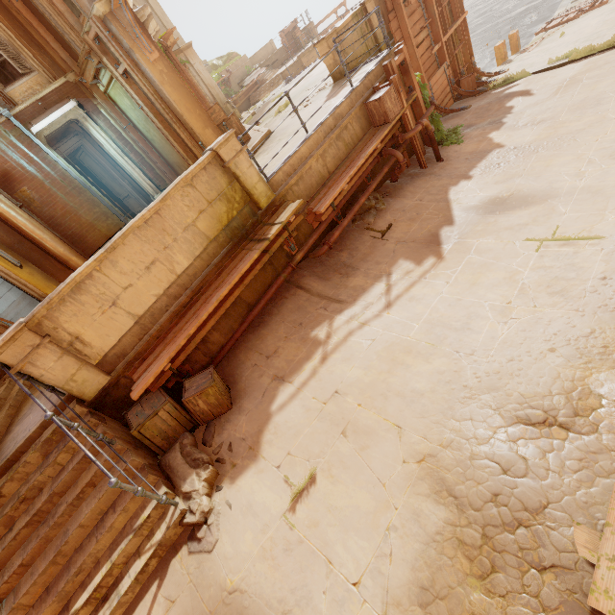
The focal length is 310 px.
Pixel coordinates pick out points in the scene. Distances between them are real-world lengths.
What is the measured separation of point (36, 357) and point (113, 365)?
1.04 metres

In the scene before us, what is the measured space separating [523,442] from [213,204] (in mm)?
6009

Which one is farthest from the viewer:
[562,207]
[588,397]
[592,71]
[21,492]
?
[592,71]

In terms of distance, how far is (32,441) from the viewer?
186 inches

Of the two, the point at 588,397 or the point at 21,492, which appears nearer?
the point at 588,397

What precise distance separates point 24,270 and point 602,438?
44.6 feet

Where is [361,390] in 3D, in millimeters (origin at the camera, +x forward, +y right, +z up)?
(4562, 806, -1233)

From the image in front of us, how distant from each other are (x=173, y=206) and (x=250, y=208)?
1568 mm

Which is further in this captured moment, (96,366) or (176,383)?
(176,383)

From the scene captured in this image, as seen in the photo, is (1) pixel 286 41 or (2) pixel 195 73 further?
(1) pixel 286 41

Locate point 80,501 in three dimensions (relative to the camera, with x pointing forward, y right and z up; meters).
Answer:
(4.27, -3.15, -2.69)

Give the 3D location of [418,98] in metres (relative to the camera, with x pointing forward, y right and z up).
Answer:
(9.02, 3.25, 6.13)

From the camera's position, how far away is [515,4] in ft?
97.9

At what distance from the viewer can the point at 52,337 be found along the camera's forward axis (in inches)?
185

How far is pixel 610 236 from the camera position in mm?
4773

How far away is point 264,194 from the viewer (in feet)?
21.5

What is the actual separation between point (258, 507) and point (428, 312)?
3.88m

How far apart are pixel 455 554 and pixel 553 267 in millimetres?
4360

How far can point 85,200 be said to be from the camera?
10.5 m

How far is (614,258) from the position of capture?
4453mm

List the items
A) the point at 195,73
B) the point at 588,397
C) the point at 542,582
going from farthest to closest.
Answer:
the point at 195,73
the point at 588,397
the point at 542,582

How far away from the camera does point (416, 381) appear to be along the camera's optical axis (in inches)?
171

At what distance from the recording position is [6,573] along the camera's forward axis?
13.0 ft
